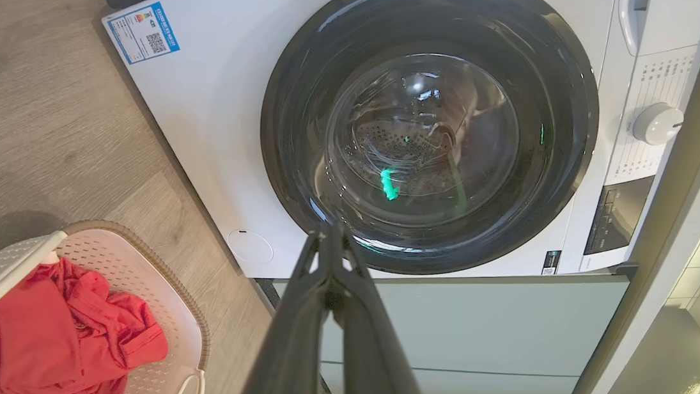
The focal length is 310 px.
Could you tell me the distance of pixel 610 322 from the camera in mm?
721

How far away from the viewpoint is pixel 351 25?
382mm

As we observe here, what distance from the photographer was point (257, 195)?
60.9cm

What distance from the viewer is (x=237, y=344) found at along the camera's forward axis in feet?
2.571

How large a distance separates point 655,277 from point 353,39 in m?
0.696

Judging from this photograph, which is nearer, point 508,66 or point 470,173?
point 508,66

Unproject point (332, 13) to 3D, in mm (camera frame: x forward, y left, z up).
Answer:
(374, 21, 223)

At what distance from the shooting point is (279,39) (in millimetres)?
428

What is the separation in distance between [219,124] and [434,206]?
403 millimetres

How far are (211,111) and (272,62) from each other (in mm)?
148

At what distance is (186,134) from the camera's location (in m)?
0.558

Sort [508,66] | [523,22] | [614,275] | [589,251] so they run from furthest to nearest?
[614,275] → [589,251] → [508,66] → [523,22]

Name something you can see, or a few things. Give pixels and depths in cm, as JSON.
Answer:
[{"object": "washer", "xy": [212, 131], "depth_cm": 54.0}]

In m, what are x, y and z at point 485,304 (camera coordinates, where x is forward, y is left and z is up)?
(0.723, -0.307, -0.243)

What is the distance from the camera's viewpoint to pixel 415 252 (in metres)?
0.594

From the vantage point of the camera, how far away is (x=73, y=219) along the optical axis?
431 mm

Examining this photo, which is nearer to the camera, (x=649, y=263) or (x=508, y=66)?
(x=508, y=66)

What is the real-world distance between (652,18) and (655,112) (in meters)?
0.123
